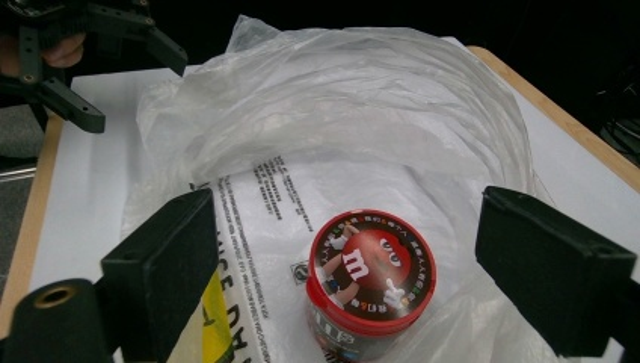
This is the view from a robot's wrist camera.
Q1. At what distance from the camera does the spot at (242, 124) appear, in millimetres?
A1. In camera coordinates, the spot at (242, 124) has a depth of 258 millimetres.

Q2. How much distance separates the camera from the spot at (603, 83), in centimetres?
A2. Looking through the camera, the spot at (603, 83) is about 123.0 centimetres away.

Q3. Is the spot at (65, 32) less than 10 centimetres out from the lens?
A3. nope

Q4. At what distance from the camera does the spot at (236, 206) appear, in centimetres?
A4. From the viewpoint of this photo, the spot at (236, 206) is 26.9 centimetres away.

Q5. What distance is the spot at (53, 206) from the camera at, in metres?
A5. The spot at (53, 206) lies at roughly 0.259 metres from the camera.

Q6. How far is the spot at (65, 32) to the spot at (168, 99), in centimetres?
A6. The straight-line distance between the spot at (65, 32) and the spot at (168, 99) is 9.8 centimetres.

